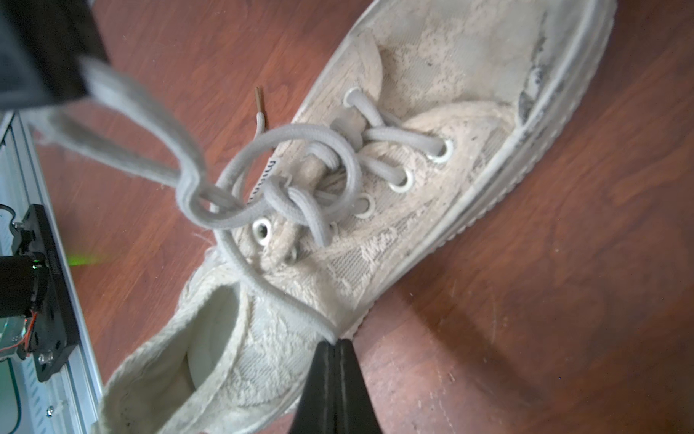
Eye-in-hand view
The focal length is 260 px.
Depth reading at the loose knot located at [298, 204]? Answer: Approx. 7.9 centimeters
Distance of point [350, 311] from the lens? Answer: Approx. 9.4 centimeters
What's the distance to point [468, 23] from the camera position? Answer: Approx. 9.5 centimeters
